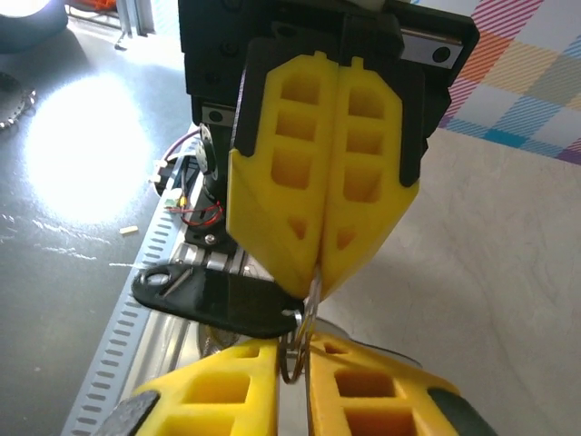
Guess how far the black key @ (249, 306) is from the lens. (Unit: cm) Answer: The depth is 9.2 centimeters.
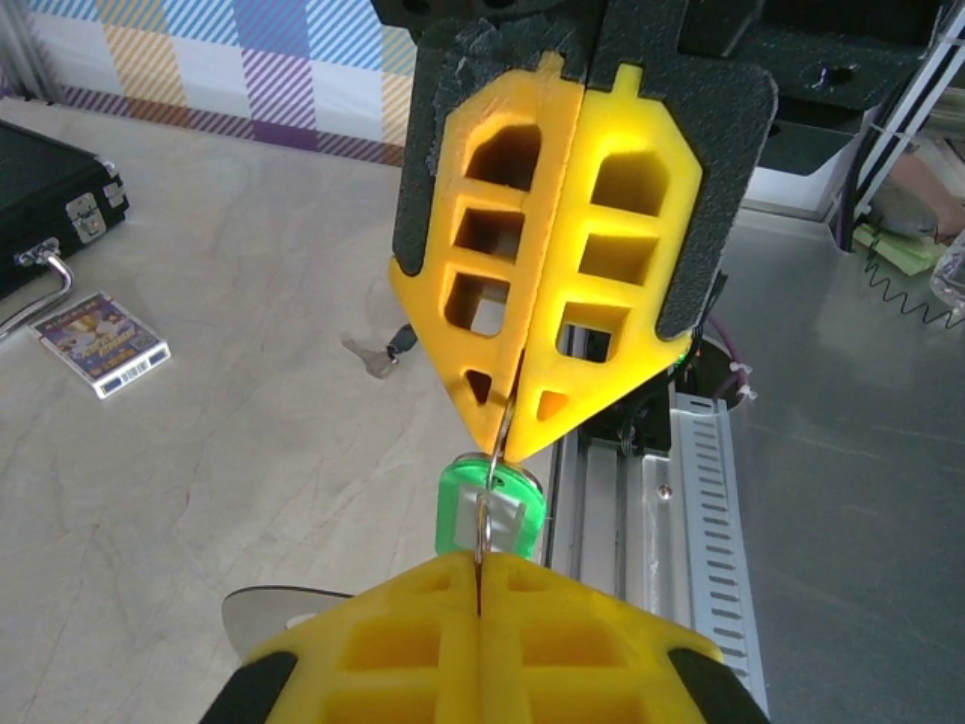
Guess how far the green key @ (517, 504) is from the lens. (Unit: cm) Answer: The depth is 10.4 centimeters.
